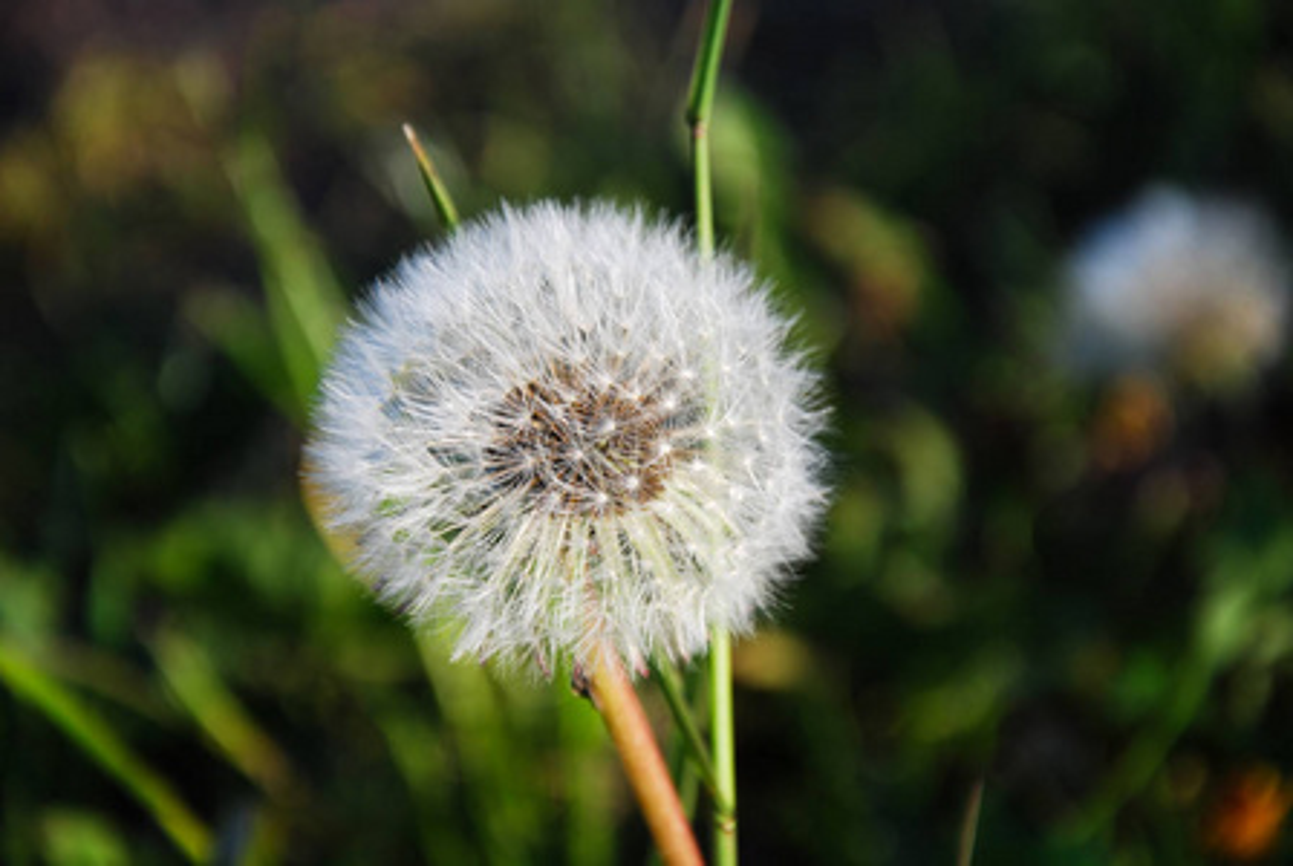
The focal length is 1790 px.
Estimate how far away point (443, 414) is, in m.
0.155
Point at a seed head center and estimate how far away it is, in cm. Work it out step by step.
Position in the image: (584, 443)
Edges: (494, 437), (676, 451)
Apparent size = √((676 − 494)² + (451 − 437)²) = 183 px
Real size ≈ 1.6 cm
Depth = focal length × real size ÷ apparent size = 1790 × 1.6 ÷ 183 = 15.7 cm
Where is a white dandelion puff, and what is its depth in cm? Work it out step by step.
Position in the image: (570, 440)
Edges: (321, 399), (818, 480)
Apparent size = √((818 − 321)² + (480 − 399)²) = 504 px
Real size ≈ 4.4 cm
Depth = focal length × real size ÷ apparent size = 1790 × 4.4 ÷ 504 = 15.6 cm
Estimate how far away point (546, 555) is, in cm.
15.4
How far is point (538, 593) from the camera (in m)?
0.153
